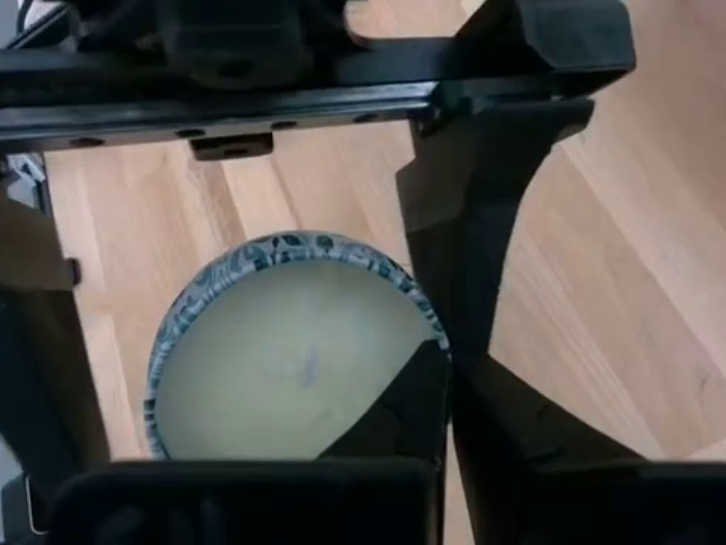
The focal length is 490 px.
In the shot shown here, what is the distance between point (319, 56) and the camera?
0.358 ft

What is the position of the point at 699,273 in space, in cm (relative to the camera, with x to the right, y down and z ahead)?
(19.2, 0.0, 26.5)

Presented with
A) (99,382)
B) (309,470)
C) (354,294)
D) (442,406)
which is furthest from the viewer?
(99,382)

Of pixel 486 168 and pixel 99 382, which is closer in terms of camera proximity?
pixel 486 168

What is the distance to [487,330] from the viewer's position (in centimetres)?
11.5

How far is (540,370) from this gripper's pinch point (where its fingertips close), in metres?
0.20

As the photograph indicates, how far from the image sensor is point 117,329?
0.42m

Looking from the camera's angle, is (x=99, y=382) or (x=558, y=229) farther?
(x=99, y=382)

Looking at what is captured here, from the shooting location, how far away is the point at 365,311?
103 millimetres

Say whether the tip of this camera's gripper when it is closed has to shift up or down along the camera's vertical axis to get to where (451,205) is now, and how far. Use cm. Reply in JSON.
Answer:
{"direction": "up", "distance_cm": 3.5}

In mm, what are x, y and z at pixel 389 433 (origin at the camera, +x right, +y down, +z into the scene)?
(4, 21, 64)

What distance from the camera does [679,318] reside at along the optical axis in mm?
263

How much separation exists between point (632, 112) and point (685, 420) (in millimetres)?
190

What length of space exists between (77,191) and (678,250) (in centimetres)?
51.2

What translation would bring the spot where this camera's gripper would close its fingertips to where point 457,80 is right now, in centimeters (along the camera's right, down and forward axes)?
(0.5, -6.4, 0.7)

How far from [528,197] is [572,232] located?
3.7 cm

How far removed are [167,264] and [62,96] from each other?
34.3cm

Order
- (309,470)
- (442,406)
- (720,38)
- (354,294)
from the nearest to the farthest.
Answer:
(309,470) < (442,406) < (354,294) < (720,38)

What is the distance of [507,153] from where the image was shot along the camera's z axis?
0.10 m

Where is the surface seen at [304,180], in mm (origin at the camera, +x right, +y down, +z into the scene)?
(-45, -72, 389)

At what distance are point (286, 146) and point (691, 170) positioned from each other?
292mm

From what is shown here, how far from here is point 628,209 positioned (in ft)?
0.95

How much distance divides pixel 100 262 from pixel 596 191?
0.41m

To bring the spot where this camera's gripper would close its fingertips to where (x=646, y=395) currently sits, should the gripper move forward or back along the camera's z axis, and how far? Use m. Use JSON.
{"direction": "forward", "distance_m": 0.151}

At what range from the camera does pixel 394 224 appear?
0.35 metres

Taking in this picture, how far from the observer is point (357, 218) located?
0.36m

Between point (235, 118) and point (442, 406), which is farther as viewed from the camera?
point (235, 118)
